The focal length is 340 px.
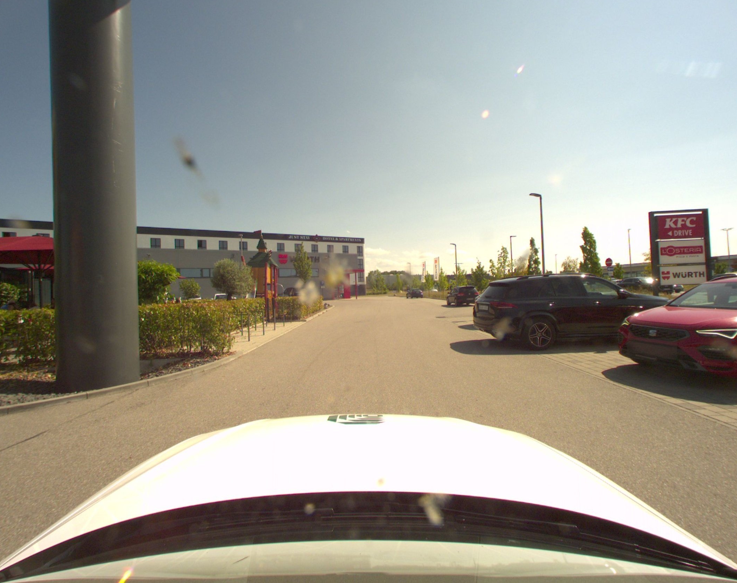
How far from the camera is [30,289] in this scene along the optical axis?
14164 mm

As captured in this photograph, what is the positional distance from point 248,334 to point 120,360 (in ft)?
18.9

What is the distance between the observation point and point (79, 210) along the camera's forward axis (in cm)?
535

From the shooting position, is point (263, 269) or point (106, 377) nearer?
point (106, 377)

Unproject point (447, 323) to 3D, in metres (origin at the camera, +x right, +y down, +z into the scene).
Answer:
(3.26, 1.29, 14.35)

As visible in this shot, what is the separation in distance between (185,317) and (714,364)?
30.2 feet

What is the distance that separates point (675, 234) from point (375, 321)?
14.3 m

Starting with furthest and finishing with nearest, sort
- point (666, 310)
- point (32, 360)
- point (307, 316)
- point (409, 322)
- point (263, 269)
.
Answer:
point (263, 269) > point (307, 316) > point (409, 322) > point (32, 360) > point (666, 310)

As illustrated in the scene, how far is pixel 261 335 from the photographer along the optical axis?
10984 mm

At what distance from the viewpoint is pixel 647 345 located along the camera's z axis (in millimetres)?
5782

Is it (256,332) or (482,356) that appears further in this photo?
(256,332)

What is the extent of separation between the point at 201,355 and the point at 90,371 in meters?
2.08

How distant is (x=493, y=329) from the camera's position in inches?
331

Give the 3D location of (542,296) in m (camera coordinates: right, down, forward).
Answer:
(4.10, 0.11, 8.30)

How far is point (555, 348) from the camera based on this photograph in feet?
27.2

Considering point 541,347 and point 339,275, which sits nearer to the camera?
point 541,347

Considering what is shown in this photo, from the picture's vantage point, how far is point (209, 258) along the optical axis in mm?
40221

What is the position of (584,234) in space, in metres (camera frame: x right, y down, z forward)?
(21.06, -5.57, 34.46)

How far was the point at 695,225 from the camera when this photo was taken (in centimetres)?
1622

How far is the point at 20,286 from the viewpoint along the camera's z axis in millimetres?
14297

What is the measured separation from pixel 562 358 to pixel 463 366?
2192 mm

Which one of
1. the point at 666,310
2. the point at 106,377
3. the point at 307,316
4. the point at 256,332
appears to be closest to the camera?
the point at 106,377

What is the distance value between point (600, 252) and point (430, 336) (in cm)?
3154
